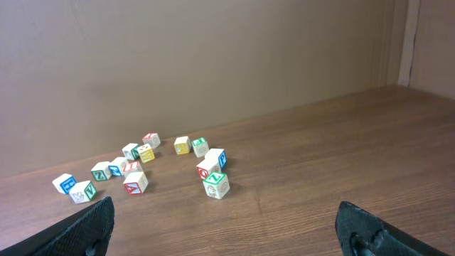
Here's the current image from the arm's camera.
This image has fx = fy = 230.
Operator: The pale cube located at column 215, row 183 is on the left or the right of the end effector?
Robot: Left
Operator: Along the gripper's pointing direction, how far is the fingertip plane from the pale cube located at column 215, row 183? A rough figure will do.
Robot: 23 cm
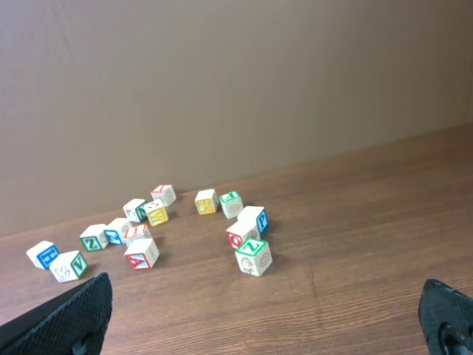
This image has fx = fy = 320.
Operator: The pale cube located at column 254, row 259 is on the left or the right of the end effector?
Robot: Left
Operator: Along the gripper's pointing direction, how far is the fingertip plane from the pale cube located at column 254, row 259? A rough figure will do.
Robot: 23 cm
